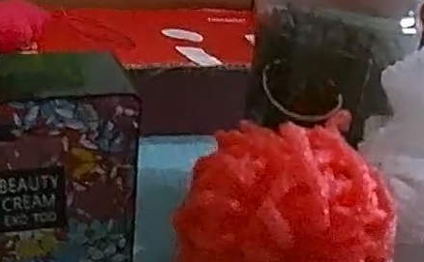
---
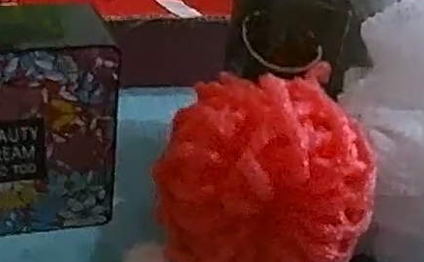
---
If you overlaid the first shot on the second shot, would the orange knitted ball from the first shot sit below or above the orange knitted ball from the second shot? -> below
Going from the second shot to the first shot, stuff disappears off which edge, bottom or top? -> bottom
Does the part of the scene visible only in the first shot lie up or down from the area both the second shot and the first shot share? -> up
